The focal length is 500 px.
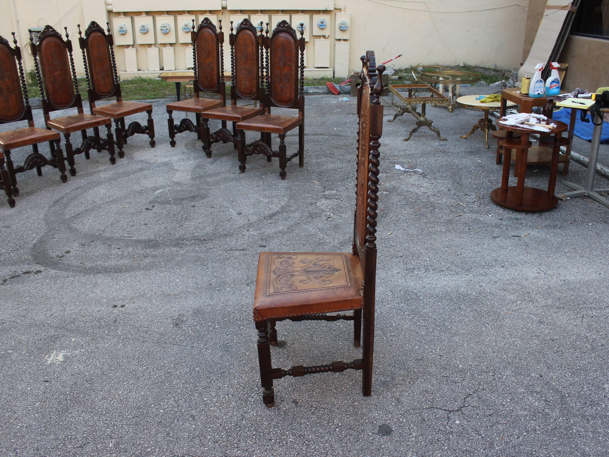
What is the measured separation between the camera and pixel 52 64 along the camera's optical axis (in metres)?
5.87

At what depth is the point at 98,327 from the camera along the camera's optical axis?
309cm

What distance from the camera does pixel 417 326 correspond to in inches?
118

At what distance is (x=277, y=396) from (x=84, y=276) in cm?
195

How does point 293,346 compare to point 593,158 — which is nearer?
point 293,346

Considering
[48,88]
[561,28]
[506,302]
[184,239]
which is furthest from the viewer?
[561,28]

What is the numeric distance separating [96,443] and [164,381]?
1.46 ft

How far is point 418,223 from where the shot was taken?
14.5ft

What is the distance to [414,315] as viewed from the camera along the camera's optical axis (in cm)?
311

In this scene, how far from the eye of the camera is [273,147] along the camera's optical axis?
256 inches

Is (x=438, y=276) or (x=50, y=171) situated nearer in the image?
(x=438, y=276)

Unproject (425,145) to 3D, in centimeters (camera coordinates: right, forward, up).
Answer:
(161, 665, 111)

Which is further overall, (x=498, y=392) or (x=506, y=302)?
(x=506, y=302)

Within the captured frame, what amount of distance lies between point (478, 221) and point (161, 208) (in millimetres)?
2946

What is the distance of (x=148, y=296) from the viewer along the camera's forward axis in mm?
3408

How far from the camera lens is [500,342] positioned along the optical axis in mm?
2841

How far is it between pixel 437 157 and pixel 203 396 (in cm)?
454

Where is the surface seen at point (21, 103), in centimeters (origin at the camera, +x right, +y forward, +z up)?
(-312, 559, 139)

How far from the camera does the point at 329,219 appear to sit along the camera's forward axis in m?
4.50

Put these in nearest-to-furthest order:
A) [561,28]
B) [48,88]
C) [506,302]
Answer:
1. [506,302]
2. [48,88]
3. [561,28]

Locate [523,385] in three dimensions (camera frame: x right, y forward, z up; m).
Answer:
(1.10, 2.51, -0.79)

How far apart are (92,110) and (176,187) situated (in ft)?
6.17

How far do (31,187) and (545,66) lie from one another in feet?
26.6
